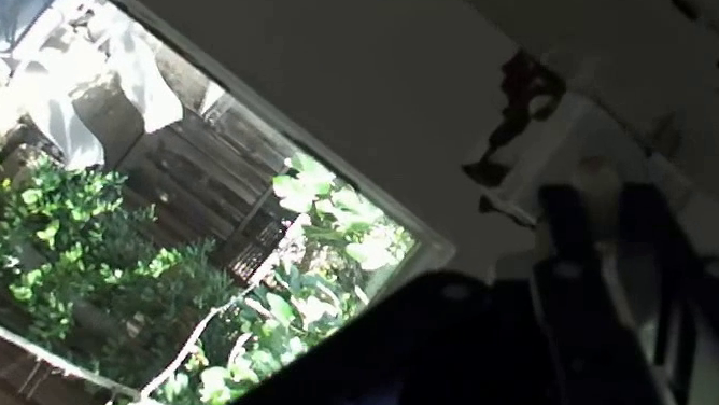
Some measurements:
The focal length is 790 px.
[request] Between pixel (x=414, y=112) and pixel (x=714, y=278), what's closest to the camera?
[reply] pixel (x=714, y=278)
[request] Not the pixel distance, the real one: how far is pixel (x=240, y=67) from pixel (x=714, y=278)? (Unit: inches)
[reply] 5.7
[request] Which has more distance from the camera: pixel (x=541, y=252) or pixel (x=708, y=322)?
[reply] pixel (x=541, y=252)
